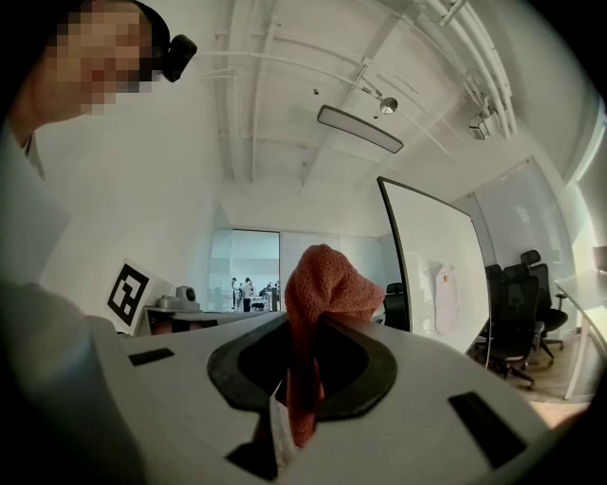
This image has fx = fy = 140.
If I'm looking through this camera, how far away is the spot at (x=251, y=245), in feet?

8.6 feet.

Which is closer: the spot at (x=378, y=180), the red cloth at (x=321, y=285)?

The red cloth at (x=321, y=285).

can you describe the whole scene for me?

it's a wide fisheye shot of a white room with exposed pipes and a long light on the ceiling. a reddish cloth is bunched up at the gripper in the middle, and a person with a blurred face is at the upper left. on the right there's a whiteboard and some black office chairs, and a few people can be seen far off in the back.

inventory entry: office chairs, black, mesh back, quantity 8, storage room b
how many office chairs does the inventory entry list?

8 chairs

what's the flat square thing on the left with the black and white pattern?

it looks like a printed fiducial marker, the kind cameras use for tracking.

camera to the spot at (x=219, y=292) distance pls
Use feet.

6.0 feet.

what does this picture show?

a fisheye view from a gripper holding a reddish fuzzy cloth in a white office-like room, with a person leaning in at the upper left.

